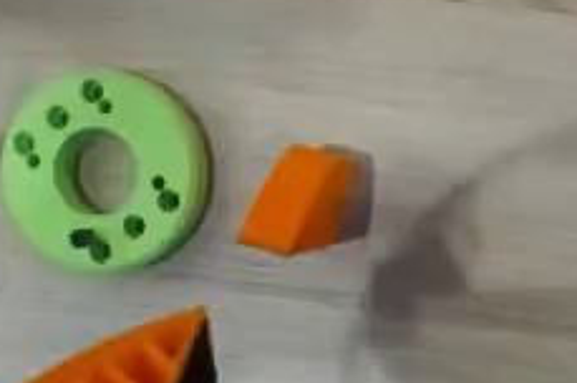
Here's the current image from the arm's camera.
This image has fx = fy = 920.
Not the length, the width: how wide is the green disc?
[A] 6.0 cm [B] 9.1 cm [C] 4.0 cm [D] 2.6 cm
B
